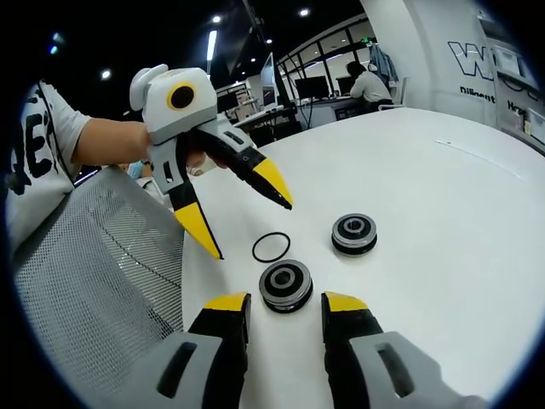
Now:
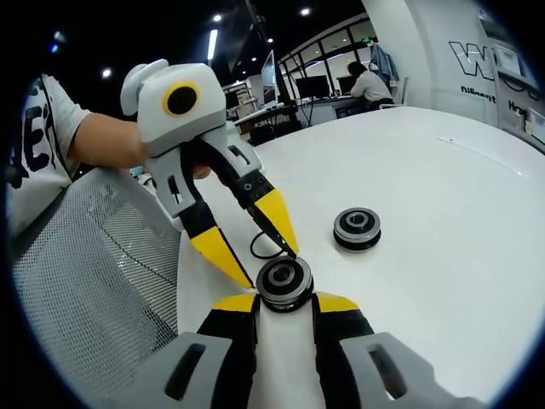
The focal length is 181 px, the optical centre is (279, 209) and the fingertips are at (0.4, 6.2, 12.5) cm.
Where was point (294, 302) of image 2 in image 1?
[294, 304]
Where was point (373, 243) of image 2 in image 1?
[370, 247]
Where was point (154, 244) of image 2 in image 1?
[157, 246]
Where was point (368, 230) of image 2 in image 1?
[364, 235]
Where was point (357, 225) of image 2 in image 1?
[354, 231]
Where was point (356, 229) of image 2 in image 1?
[353, 235]
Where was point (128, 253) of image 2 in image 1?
[131, 255]
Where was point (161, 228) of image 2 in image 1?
[163, 230]
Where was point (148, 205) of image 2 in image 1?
[149, 207]
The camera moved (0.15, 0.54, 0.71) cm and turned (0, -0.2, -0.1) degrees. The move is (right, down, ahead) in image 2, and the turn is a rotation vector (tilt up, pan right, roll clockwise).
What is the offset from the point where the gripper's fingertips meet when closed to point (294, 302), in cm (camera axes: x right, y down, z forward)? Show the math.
Same point in image 1: (294, 304)
Lens distortion: small
Corrected for the turn = (294, 304) rotated by (0, 0.2, 0.1) degrees = (294, 304)
Disparity in y = 304 - 302 = 2 px, too small to triangulate
Depth ~ 10.9 cm
Right of the camera ~ 1.0 cm
Down from the camera ~ 6.2 cm
Offset = (right, down, depth) - fingertips = (1.0, 6.2, 10.9) - (0.4, 6.2, 12.5) = (0.6, 0.0, -1.6) cm
Between the fingers? yes
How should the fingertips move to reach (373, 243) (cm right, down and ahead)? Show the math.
Same point in image 1: (370, 247)
Lens distortion: too large to triangulate
Depth ~ 13.3 cm
Right of the camera ~ 7.7 cm
Down from the camera ~ 2.8 cm
Offset = (right, down, depth) - fingertips = (7.7, 2.8, 13.3) - (0.4, 6.2, 12.5) = (7.3, -3.4, 0.8) cm
Between the fingers? no
